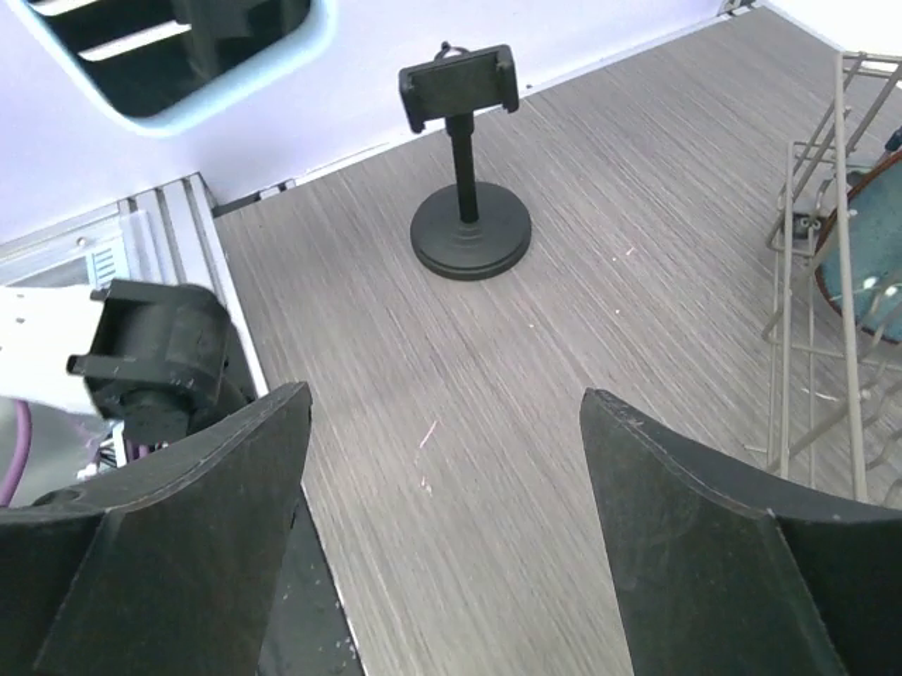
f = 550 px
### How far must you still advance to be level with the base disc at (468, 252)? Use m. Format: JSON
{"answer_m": 0.288}

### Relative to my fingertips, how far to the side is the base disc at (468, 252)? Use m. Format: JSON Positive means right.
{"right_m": 0.015}

